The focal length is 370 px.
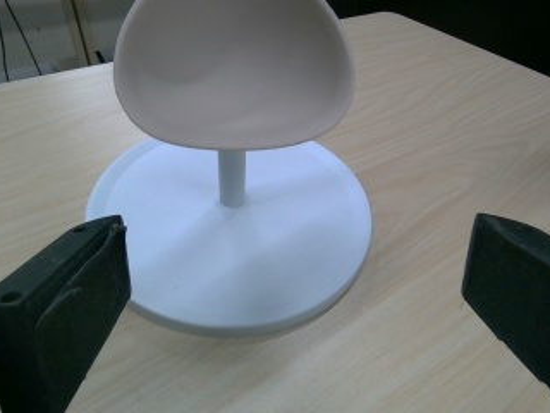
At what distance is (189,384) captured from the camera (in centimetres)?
19.0

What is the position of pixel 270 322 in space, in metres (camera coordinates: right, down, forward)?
(-0.003, 0.065, 0.209)

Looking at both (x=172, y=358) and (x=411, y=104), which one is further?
(x=411, y=104)

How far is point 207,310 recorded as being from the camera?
0.689 ft

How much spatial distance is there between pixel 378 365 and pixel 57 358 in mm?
185

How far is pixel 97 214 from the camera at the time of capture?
9.77 inches

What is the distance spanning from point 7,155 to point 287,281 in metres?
0.256

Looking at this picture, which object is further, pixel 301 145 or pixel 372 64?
pixel 372 64

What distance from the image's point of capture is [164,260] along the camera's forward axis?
0.230 m

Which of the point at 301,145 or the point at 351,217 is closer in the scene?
the point at 351,217

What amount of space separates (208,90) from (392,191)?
0.710 ft

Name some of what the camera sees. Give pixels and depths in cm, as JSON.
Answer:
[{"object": "spoon bowl", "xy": [234, 73], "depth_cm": 14.2}]

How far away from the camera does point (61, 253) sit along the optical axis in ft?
0.231

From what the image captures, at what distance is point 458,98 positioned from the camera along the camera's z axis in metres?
0.447

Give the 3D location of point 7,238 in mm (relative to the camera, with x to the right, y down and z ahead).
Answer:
(-180, 21, 240)

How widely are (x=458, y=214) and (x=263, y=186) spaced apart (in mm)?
157

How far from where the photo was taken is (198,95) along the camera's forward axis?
13.8 centimetres

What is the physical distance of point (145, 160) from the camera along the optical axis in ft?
0.964
